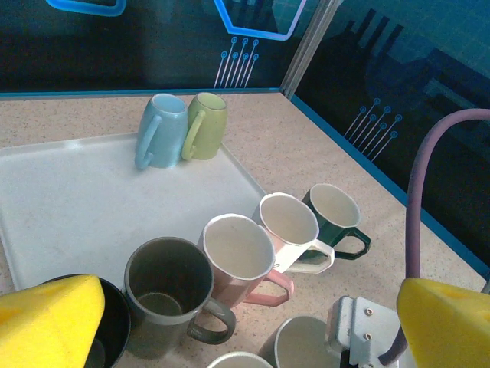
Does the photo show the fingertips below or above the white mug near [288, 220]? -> Below.
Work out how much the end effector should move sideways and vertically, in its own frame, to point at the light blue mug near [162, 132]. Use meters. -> 0.137 meters to the left, 0.067 meters down.
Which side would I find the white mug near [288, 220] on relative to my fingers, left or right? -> Right.
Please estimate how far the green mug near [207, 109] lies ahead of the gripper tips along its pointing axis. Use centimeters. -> About 43.9 centimeters.
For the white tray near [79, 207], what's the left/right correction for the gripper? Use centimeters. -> 23.3 centimeters to the left.
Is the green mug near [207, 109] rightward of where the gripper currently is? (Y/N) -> N.
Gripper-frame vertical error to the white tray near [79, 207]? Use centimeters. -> 14.0 centimeters down.
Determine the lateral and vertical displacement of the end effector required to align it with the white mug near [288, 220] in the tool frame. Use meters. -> 0.054 meters to the right, 0.163 meters down.
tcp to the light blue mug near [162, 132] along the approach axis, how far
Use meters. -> About 0.381 meters.
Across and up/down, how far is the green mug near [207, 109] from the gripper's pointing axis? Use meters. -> 0.074 meters to the left, 0.045 meters down.
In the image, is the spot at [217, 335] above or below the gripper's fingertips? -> Below.
